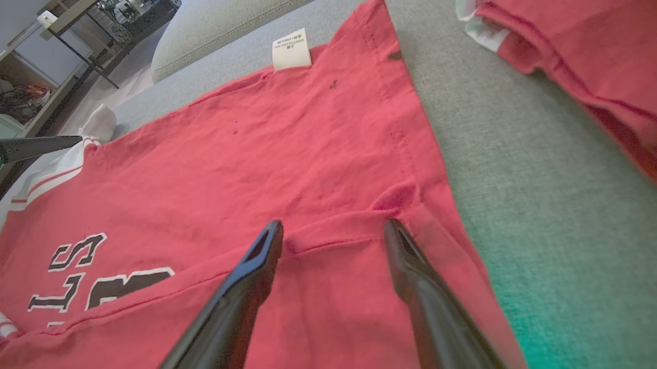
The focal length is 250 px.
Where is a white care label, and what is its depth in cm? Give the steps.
Position in the image: (290, 53)
Edges: (272, 53), (307, 46)
Size in the image = √((307 − 272)² + (53 − 46)²) = 36 px
True size ≈ 2.5 cm
Distance = focal length × true size / size in the image = 250 × 2.5 / 36 = 17.4 cm
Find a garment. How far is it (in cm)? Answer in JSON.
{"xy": [302, 147], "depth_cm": 13.9}
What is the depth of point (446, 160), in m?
0.11
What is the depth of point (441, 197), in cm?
10.0
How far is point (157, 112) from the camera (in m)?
0.25
